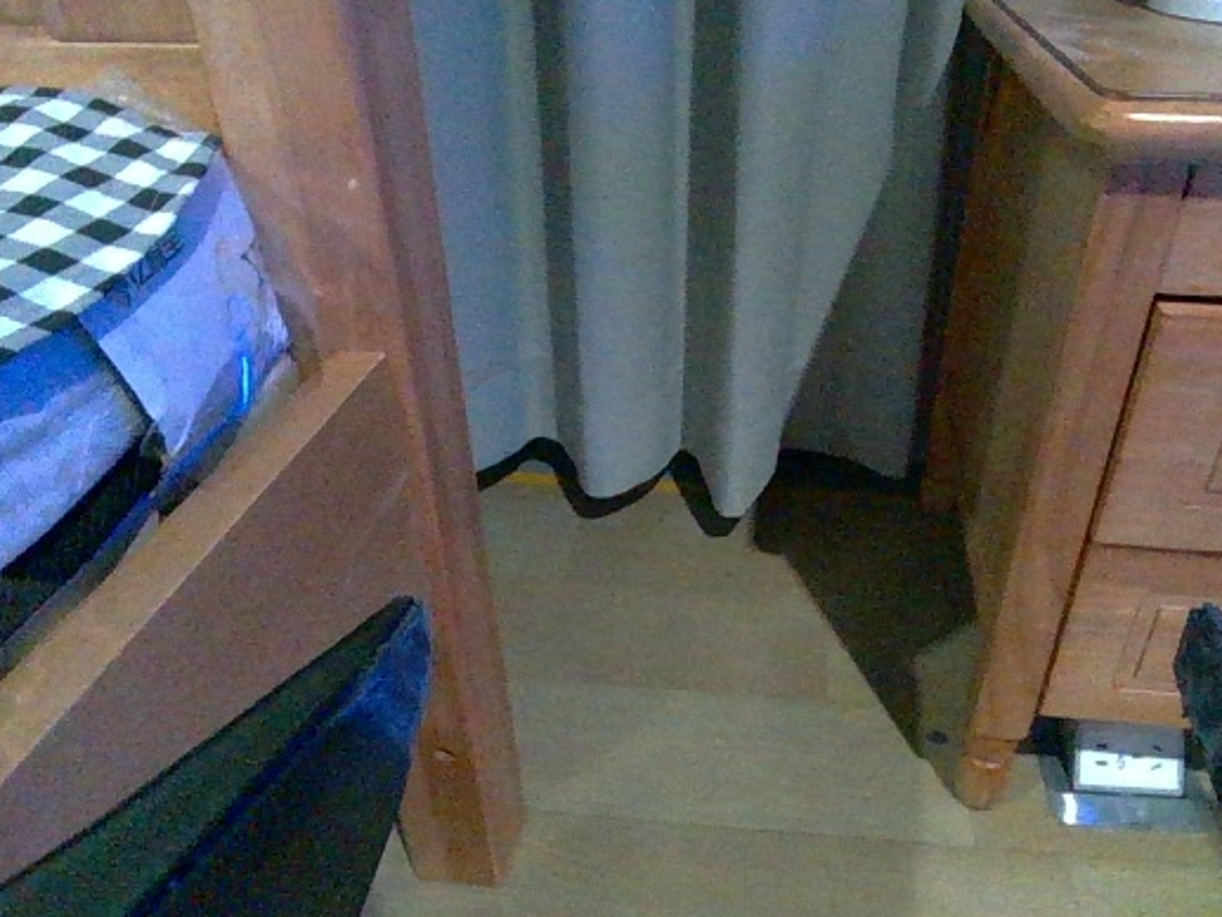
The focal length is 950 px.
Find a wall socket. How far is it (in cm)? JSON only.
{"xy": [1119, 757], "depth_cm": 68.2}
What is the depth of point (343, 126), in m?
0.354
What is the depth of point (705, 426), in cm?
90.0
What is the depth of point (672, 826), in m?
0.664
